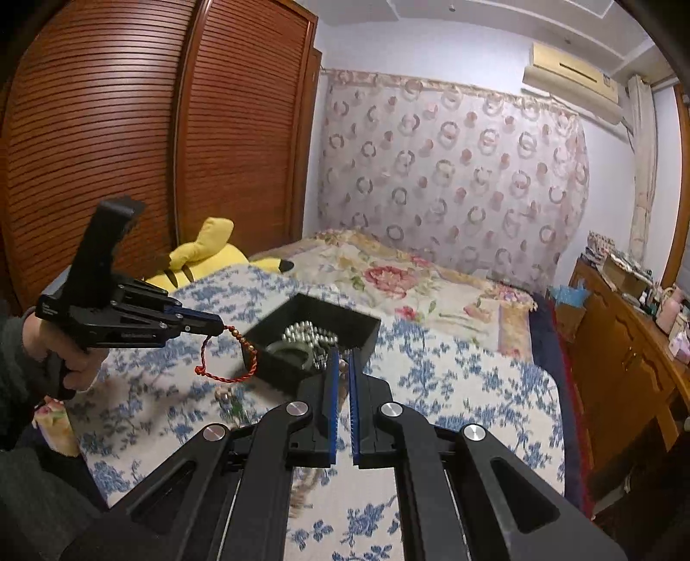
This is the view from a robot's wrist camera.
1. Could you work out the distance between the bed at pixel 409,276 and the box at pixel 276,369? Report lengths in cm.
111 centimeters.
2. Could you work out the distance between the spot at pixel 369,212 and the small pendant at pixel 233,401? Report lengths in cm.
215 centimeters.
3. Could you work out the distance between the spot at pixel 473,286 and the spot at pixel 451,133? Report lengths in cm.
126 centimeters.
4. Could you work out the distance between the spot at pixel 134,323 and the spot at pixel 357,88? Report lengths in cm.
242 centimeters.
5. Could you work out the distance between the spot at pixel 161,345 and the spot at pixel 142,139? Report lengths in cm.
88 centimeters.
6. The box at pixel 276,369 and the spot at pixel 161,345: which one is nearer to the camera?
The spot at pixel 161,345.
